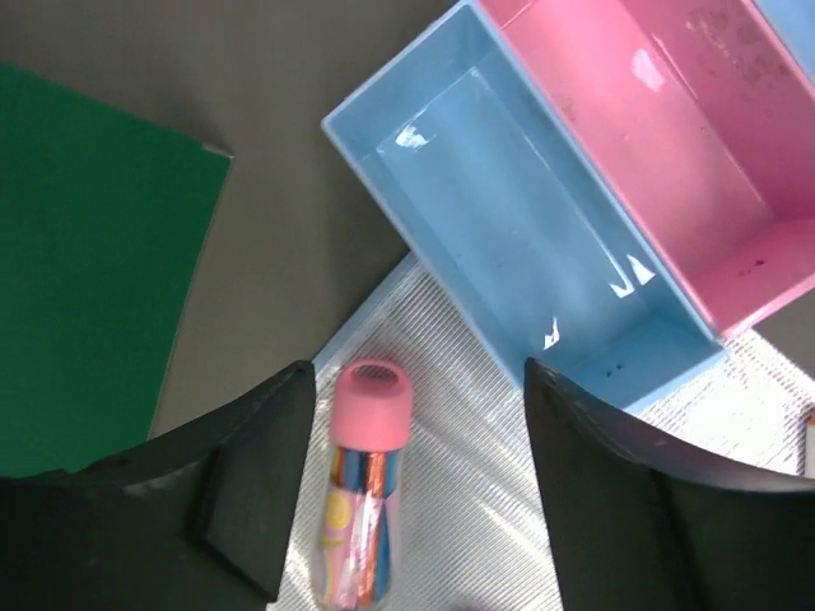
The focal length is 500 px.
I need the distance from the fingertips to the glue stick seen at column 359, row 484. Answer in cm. 12.7
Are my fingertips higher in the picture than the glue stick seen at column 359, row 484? yes
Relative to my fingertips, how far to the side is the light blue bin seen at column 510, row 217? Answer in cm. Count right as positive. +4.8
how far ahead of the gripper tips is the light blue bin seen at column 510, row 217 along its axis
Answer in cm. 12.3
